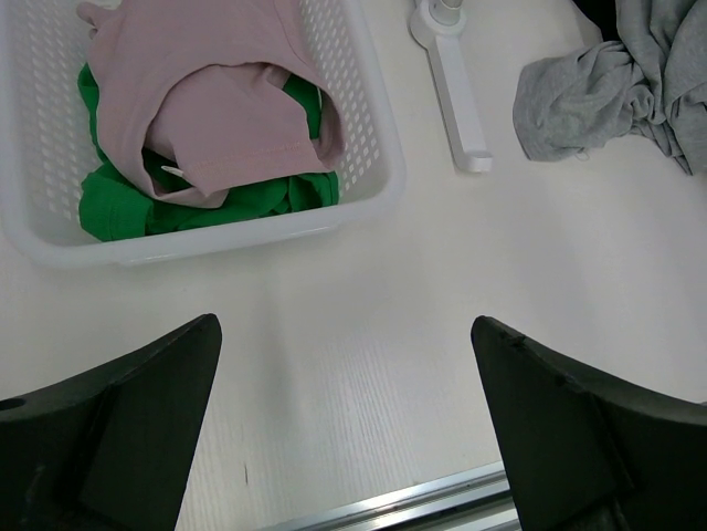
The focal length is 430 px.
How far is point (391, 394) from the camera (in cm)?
37.9
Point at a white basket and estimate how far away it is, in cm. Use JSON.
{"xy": [48, 155], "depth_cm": 29.9}
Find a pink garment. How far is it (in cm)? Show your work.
Pixel: (192, 72)
Opposite edges: (98, 113), (319, 78)
Size in pixels = √((319 − 98)² + (113 − 78)²) = 224 px
True size ≈ 16.9 cm
Distance = focal length × true size ÷ size in pixels = 430 × 16.9 ÷ 224 = 32.4 cm
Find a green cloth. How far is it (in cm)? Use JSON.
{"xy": [116, 210], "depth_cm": 29.7}
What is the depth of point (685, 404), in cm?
7.6
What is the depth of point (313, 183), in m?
0.348
